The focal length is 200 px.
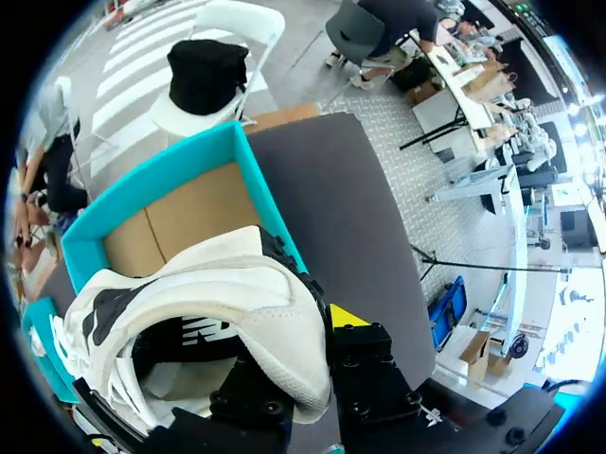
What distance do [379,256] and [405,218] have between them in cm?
119.6

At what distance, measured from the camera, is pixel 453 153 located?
1.501 meters

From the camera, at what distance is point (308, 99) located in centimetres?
123.9

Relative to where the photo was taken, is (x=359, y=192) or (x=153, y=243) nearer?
(x=153, y=243)

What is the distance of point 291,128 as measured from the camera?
0.392 m

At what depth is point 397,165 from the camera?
1480 mm

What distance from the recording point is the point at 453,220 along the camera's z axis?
1747 millimetres

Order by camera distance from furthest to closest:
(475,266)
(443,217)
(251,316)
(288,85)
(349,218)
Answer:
1. (443,217)
2. (288,85)
3. (475,266)
4. (349,218)
5. (251,316)

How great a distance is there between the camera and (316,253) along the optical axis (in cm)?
40.7

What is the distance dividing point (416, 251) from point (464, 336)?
108.4 cm

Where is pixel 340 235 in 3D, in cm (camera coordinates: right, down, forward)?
(5.2, 0.5, 42.6)

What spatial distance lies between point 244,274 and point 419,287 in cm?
56.6

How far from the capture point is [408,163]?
1529mm

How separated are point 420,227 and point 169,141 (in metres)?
2.020

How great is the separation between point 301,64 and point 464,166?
218.4 cm

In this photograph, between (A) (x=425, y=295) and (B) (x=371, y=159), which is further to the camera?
(A) (x=425, y=295)

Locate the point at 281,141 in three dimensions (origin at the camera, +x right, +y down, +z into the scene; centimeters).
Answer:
(-7.2, -19.2, 38.5)

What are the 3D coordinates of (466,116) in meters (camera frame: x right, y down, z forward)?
(0.903, -0.698, 0.787)

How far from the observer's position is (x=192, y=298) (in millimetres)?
65

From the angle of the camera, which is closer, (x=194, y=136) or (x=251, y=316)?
(x=251, y=316)

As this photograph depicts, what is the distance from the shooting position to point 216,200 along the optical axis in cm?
33.1

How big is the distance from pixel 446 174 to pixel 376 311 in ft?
6.439

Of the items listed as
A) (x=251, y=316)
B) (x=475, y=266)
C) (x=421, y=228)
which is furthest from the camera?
(x=421, y=228)
